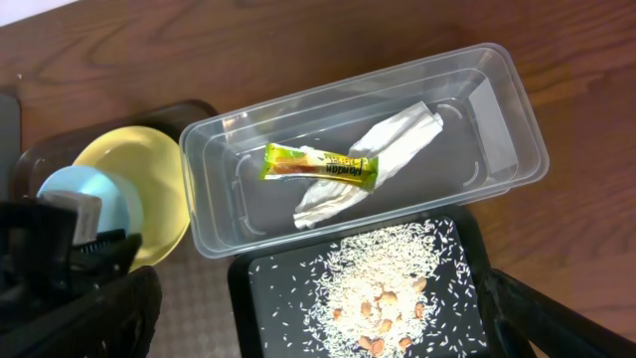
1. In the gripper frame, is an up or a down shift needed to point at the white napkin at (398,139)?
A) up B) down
B
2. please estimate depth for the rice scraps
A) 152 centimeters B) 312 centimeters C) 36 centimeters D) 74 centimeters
C
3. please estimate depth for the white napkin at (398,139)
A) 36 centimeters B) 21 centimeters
A
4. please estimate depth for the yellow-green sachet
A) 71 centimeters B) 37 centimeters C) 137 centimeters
B
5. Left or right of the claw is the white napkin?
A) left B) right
B
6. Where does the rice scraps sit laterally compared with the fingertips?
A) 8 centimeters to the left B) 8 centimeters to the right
B
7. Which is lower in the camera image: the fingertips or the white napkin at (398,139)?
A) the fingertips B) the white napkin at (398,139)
A
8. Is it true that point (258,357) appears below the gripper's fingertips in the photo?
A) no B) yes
B
